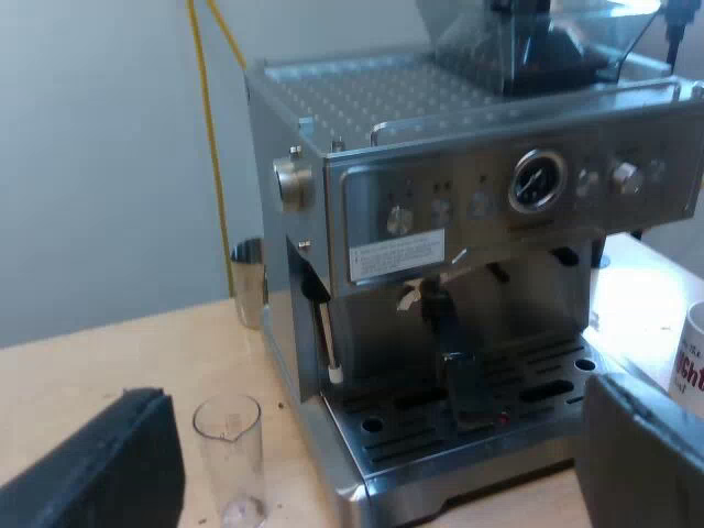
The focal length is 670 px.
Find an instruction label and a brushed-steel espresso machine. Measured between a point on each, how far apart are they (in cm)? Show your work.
Instruction label: pixel (402, 253), depth ≈ 45.0 cm
Brushed-steel espresso machine: pixel (443, 184), depth ≈ 43.5 cm
Offset across the image ≈ 5.2 cm
Depth offset = 45.0 - 43.5 = 1.5 cm
Total distance = √(offset across the image² + depth offset²) = √(5.2² + 1.5²) = 5.4 cm
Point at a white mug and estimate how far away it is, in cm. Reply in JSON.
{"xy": [688, 369], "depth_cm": 65.6}
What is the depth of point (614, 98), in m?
0.481
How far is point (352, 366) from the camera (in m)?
0.616
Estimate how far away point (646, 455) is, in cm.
9.5
